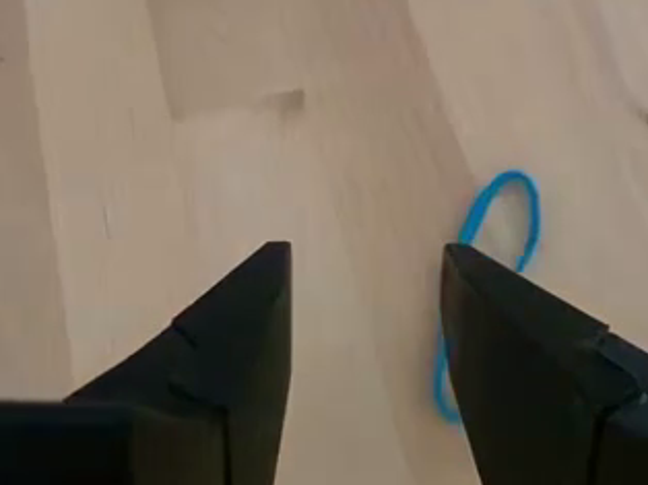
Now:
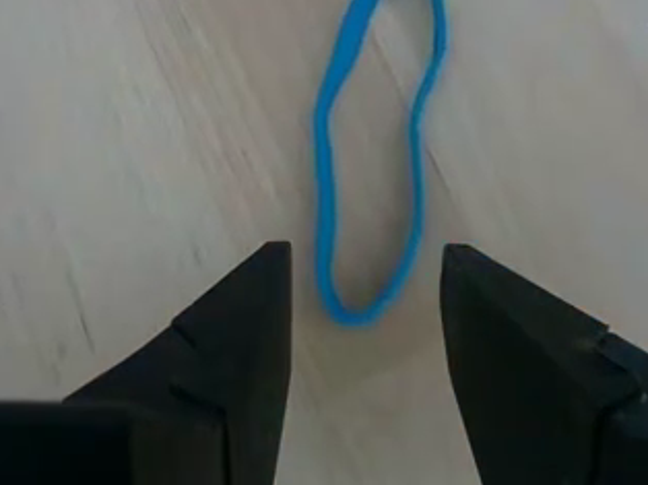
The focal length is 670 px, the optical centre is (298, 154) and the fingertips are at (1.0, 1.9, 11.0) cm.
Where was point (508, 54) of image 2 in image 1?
[581, 251]
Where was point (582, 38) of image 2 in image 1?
[634, 247]
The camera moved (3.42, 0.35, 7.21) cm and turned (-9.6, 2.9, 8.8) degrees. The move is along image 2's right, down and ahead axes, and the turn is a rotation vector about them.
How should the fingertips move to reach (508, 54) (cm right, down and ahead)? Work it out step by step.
In image 1: (581, 251)
Lens distortion: small
Corrected for the turn = (581, 251) rotated by (9.6, -2.9, -8.8) degrees = (543, 97)
Parallax in y = 97 - 54 = 43 px
Pixels from centre = 97 - 154 = -57 px
Depth = (focal length * move down - pixels from centre * move ahead) / parallax = (670 * 0.35 - (-57) * 7.21) / 43 = (234.5 - (-410.97)) / 43 = 645.47 / 43 = 15.0 cm
Right of the camera = (x - centre x) * depth / focal length = (508 - 298) * 15.0 / 670 = 4.7 cm
Down from the camera = (y - centre y) * depth / focal length = (54 - 154) * 15.0 / 670 = -2.2 cm
From the fingertips = (right, down, depth) - fingertips = (4.7, -2.2, 15.0) - (1.0, 1.9, 11.0) = (3.7, -4.1, 4.0) cm
Would closing now pinch that exact spot? no
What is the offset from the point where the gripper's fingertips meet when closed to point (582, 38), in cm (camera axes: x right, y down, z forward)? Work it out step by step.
In image 1: (634, 247)
Lens distortion: small
Corrected for the turn = (634, 247) rotated by (9.6, -2.9, -8.8) degrees = (593, 85)
Parallax in y = 85 - 38 = 47 px
Pixels from centre = 85 - 154 = -69 px
Depth = (focal length * move down - pixels from centre * move ahead) / parallax = (670 * 0.35 - (-69) * 7.21) / 47 = (234.5 - (-497.49)) / 47 = 731.99 / 47 = 15.6 cm
Right of the camera = (x - centre x) * depth / focal length = (582 - 298) * 15.6 / 670 = 6.6 cm
Down from the camera = (y - centre y) * depth / focal length = (38 - 154) * 15.6 / 670 = -2.7 cm
From the fingertips = (right, down, depth) - fingertips = (6.6, -2.7, 15.6) - (1.0, 1.9, 11.0) = (5.6, -4.6, 4.6) cm
Would closing now pinch that exact spot? no
